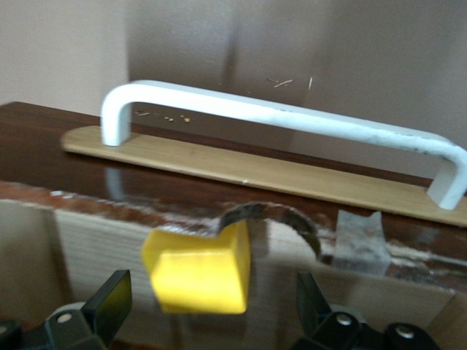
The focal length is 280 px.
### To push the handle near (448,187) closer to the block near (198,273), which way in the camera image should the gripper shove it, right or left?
Left.

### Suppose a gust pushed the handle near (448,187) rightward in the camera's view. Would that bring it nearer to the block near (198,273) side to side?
No.

